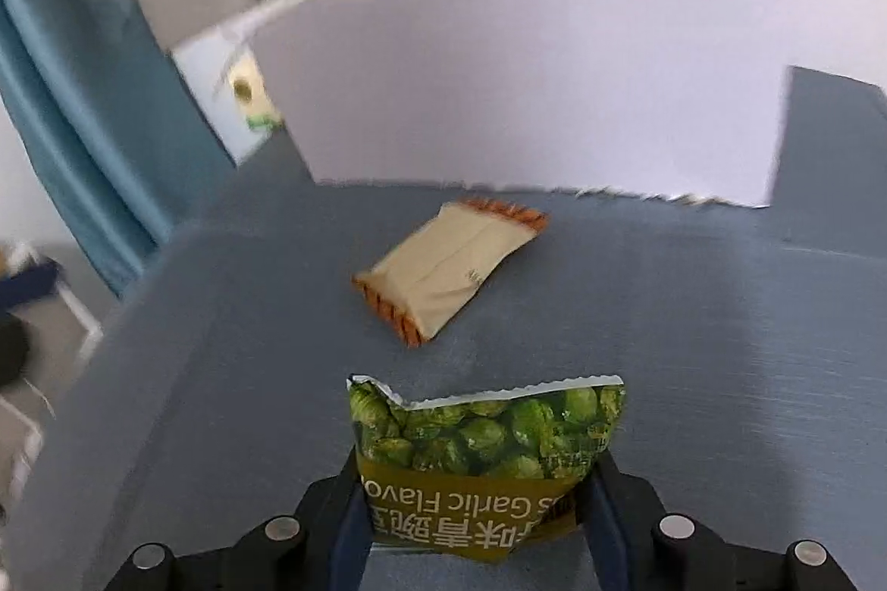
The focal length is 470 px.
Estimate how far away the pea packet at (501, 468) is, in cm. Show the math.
Actual span ≈ 4.7 cm
Edge pixels: (358, 468), (590, 468)
Span in pixels = 590 - 358 = 232 px
Distance from the camera = focal length * actual span / span in pixels = 470 * 4.7 / 232 = 9.5 cm
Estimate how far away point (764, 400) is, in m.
0.14
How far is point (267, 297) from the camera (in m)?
0.23
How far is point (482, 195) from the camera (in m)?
0.24
